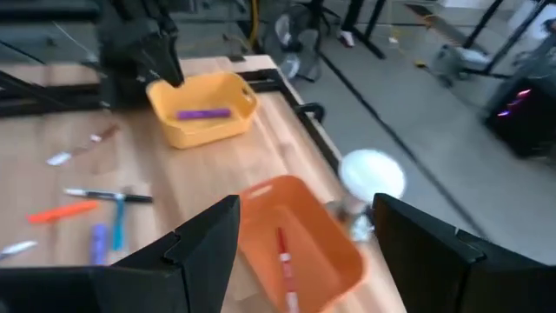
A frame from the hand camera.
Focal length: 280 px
Tell me the distance from the viewpoint to pixel [368, 292]. (in meters)
Answer: 0.45 meters
Tell me the distance from the viewpoint to pixel [332, 230]. (in meters)
Answer: 0.44 meters
Tell me the distance from the viewpoint to pixel [518, 72]. (in meters)
Answer: 2.38 meters
Tell me the distance from the viewpoint to pixel [426, 49]. (in meters)
Answer: 3.40 meters
Tell me the distance from the viewpoint to pixel [478, 66]. (in meters)
Answer: 3.03 meters
Tell me the distance from the viewpoint to pixel [410, 81]. (in meters)
Answer: 2.82 meters
